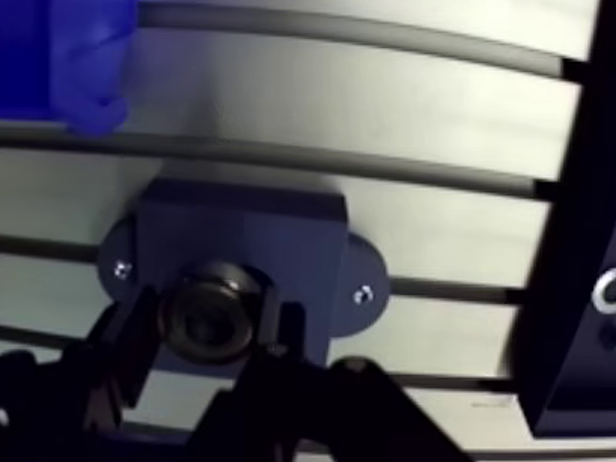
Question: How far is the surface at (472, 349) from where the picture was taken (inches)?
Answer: 9.9 in.

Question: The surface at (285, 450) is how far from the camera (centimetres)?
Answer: 11.2 cm.

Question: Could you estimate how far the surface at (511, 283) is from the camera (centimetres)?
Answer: 23.6 cm.

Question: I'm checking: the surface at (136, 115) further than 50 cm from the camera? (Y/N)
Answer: N.

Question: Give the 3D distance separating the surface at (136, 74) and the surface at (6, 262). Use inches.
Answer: 4.2 in.

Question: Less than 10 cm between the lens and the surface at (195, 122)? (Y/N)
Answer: N.

